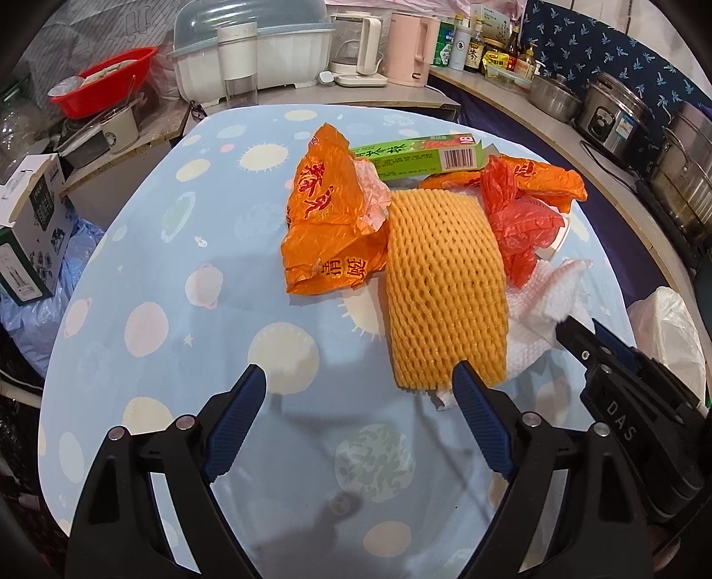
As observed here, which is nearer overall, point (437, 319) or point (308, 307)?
point (437, 319)

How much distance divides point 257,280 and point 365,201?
0.332 feet

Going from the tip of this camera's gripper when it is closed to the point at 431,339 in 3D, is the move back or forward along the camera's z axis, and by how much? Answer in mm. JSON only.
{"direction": "forward", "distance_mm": 21}

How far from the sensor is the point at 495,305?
0.14 m

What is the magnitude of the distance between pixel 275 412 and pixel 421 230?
0.14 metres

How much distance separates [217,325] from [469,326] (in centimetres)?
16.7

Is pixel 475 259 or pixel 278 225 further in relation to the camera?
pixel 278 225

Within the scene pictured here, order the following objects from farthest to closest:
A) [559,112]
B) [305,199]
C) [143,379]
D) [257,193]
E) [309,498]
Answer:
[559,112] > [257,193] > [305,199] > [143,379] > [309,498]

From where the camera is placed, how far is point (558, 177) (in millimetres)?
161

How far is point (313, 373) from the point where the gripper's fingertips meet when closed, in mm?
51

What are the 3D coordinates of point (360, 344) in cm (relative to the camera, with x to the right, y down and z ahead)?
(0.2, 3.7, 18.3)

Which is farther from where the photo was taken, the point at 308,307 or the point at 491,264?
the point at 308,307

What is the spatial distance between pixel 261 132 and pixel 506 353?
394 millimetres

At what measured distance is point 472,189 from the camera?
20.8 centimetres

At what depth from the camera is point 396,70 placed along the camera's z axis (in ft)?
1.96

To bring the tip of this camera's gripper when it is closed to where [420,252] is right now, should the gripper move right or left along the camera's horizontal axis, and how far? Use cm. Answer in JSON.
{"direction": "right", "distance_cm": 3.7}

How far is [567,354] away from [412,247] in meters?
0.18

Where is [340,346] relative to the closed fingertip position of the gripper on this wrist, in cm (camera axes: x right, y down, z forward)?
(-1.1, 0.4, 5.0)

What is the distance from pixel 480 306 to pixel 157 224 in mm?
300

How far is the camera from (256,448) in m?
0.14

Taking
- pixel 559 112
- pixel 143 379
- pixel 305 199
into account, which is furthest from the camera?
pixel 559 112

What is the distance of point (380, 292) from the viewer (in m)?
0.21

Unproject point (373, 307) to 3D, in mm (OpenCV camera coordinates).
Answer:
(12, 14, 198)

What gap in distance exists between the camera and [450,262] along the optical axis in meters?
0.15

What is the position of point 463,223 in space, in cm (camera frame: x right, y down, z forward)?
(6.6, -4.0, 15.7)

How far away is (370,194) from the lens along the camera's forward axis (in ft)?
0.55

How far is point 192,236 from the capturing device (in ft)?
0.72
